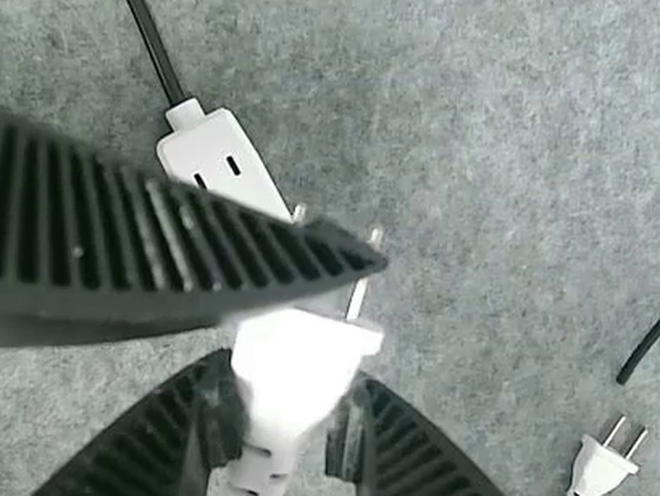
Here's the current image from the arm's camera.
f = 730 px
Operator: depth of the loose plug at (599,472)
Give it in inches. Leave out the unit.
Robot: 12.3
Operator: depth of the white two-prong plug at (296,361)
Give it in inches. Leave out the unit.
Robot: 5.0
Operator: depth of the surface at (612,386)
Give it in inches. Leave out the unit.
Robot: 12.6
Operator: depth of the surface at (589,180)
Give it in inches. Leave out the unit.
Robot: 11.8
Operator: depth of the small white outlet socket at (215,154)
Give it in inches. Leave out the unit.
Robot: 10.1
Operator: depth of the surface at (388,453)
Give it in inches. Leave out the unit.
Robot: 4.2
